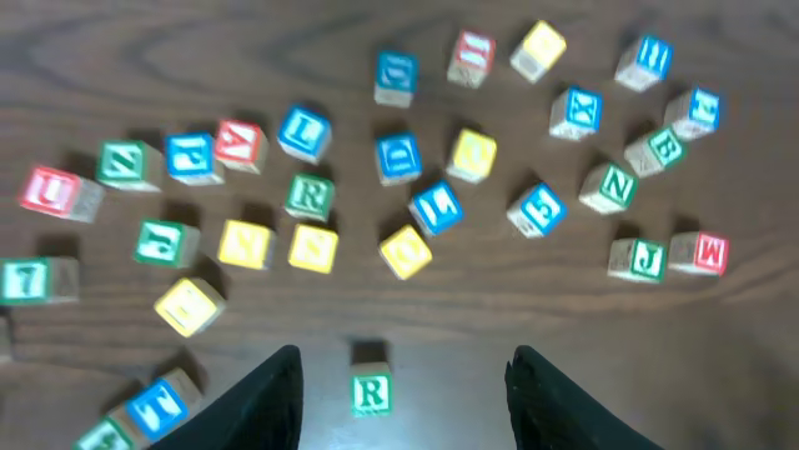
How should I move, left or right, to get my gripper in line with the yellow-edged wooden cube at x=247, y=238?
left
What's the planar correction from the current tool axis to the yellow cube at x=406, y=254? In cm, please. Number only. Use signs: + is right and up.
0.3, -8.3
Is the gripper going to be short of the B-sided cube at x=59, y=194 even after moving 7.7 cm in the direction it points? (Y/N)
Y
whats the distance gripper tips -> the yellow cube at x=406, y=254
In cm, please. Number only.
21.2
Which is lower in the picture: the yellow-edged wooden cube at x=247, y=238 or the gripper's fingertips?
the gripper's fingertips
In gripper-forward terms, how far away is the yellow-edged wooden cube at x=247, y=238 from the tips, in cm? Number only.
18.8
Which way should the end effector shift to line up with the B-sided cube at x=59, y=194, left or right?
left
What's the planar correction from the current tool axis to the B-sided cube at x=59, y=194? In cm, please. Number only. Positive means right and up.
-23.8, -3.1
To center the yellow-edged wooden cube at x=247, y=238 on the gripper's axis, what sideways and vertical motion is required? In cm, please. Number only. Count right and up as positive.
-11.1, -6.5
